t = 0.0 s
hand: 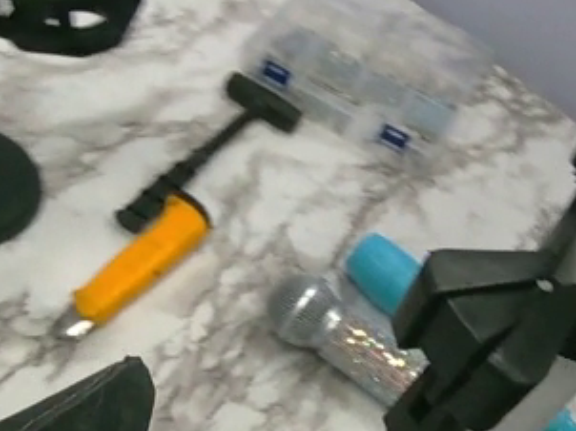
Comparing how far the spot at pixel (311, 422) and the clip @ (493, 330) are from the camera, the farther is the spot at pixel (311, 422).
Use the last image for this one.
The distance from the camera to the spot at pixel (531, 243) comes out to sixty-seven centimetres.
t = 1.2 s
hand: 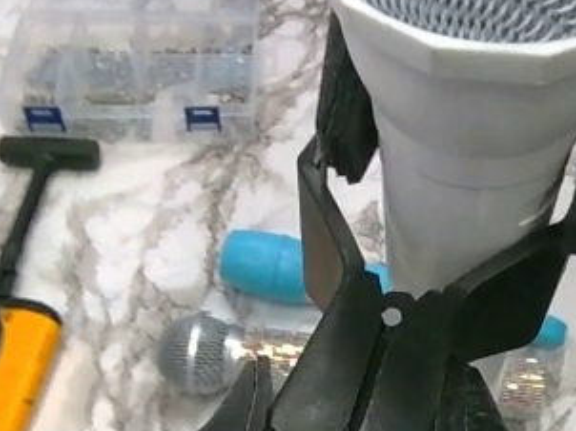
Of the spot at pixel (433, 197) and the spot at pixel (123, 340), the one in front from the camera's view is the spot at pixel (433, 197).
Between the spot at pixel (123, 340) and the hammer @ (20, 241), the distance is eleven centimetres.
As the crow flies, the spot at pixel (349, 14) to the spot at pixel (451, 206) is four centimetres.
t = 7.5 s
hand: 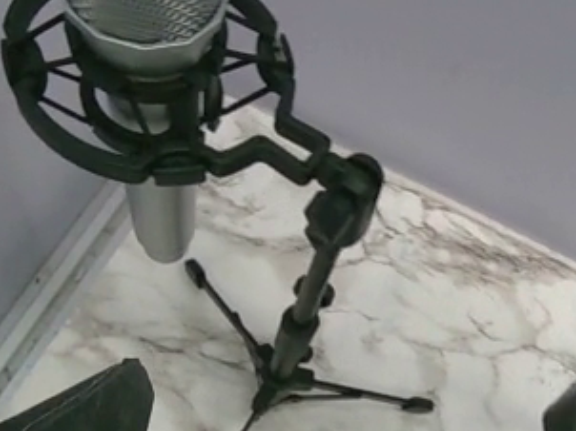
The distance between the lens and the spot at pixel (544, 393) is fifty-four centimetres.
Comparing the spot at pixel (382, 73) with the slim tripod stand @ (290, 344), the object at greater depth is the spot at pixel (382, 73).
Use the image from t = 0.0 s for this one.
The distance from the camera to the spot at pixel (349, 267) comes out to fifty-seven centimetres.
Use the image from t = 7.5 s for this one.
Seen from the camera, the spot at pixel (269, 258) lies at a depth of fifty-six centimetres.
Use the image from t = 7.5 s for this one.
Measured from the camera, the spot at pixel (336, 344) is fifty-four centimetres away.
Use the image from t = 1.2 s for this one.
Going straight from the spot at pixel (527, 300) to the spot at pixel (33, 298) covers forty-five centimetres.
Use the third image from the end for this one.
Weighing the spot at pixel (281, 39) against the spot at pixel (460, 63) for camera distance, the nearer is the spot at pixel (281, 39).
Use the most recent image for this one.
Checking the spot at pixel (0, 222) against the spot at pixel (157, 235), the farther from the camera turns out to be the spot at pixel (0, 222).
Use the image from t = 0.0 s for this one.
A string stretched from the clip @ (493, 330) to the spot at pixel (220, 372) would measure thirty-six centimetres.
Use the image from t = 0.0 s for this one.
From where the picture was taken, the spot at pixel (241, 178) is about sixty-three centimetres away.
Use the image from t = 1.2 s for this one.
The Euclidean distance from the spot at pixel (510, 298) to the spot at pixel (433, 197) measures three centimetres.
